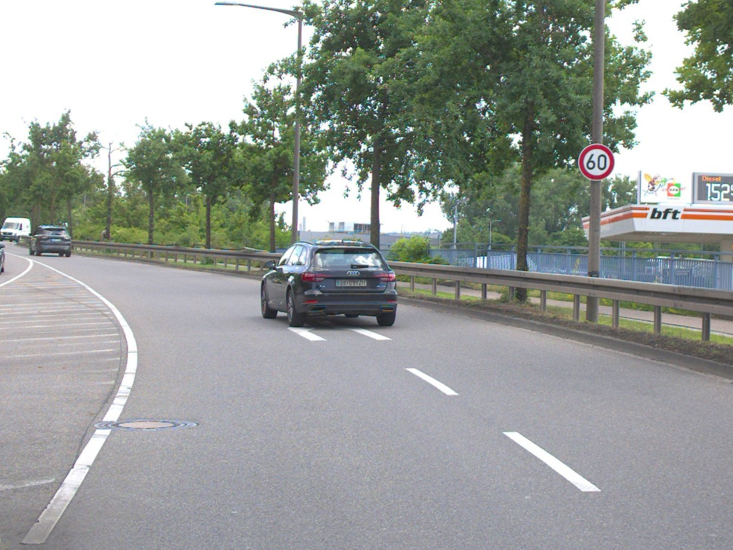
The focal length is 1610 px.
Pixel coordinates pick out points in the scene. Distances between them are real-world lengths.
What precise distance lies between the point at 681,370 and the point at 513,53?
13437 millimetres

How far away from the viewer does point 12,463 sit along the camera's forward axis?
38.8 ft

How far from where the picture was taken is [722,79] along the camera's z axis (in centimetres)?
2073

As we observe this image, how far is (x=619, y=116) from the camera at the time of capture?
31.8 meters

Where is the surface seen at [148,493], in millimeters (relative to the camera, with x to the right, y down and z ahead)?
(-1398, 1386, 10338)

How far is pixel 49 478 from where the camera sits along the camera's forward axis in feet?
36.2

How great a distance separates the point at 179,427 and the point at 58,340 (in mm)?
10935

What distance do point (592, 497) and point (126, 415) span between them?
5845 mm

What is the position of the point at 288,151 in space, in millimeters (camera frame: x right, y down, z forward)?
(-2636, -4150, 54639)

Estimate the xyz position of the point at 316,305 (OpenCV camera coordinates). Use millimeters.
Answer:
(-798, 488, 26045)

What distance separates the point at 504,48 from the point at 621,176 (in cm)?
636

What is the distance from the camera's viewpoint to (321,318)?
25983 mm

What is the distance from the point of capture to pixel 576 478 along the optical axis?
10828 mm

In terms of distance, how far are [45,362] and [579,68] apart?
13.8m

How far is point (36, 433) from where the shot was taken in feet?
43.9

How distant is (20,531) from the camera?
9116 mm

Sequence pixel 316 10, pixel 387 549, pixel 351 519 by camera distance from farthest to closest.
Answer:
pixel 316 10 → pixel 351 519 → pixel 387 549

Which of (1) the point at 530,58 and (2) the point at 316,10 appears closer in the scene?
(1) the point at 530,58

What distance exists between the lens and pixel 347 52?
43.4m

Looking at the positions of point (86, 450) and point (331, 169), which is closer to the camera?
point (86, 450)

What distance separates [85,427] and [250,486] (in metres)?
3.65

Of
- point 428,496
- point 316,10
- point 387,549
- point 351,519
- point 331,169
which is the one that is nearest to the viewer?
point 387,549
